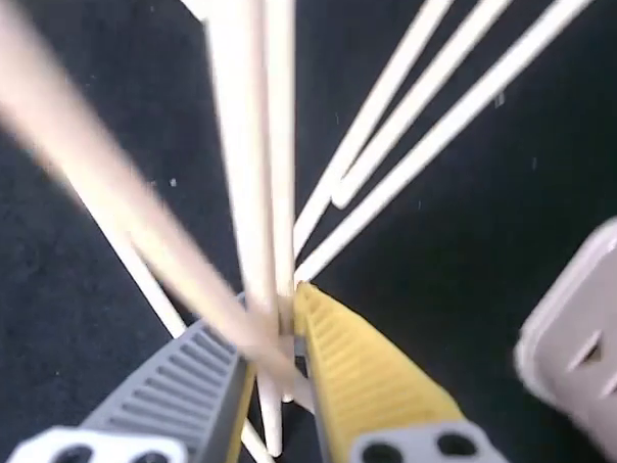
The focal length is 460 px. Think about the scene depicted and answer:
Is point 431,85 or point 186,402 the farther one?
point 431,85

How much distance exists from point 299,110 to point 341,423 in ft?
0.338

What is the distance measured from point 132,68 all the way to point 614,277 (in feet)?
0.554

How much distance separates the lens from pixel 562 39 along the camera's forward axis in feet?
0.498

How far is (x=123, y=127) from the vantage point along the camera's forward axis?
156mm

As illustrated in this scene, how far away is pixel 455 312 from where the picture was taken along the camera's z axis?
0.547 ft

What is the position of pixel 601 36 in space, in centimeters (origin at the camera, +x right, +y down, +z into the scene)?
(9.5, -6.3, 15.2)

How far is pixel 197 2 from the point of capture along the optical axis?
0.148 meters

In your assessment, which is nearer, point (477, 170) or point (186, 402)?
point (186, 402)

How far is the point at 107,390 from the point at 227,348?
0.091 meters

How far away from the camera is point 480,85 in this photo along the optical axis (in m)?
0.153

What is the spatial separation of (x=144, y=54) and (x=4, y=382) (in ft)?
0.427

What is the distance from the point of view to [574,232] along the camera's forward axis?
16.2 centimetres

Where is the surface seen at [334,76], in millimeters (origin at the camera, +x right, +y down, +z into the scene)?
(9, -51, 153)

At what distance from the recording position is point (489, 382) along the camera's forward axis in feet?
0.561

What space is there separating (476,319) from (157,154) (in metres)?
0.125

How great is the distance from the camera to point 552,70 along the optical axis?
153 mm

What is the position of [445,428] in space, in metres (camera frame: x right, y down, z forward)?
(0.022, 0.032, 0.077)

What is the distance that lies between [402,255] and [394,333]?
1.14 inches

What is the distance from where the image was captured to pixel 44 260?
0.537ft
